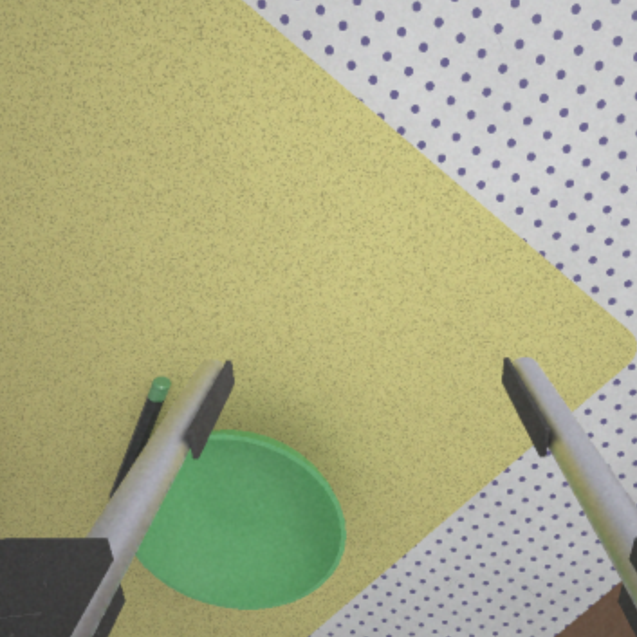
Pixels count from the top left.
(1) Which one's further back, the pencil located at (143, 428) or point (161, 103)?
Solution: The pencil located at (143, 428).
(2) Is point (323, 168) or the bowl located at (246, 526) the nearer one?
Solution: Point (323, 168).
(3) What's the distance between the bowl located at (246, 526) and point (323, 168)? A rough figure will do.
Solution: 24 cm.
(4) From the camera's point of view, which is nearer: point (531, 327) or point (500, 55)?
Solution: Point (500, 55).
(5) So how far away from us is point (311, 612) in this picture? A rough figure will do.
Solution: 34 cm.
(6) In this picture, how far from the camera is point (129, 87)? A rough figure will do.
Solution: 19 cm.
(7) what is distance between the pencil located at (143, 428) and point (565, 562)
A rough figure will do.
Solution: 29 cm.
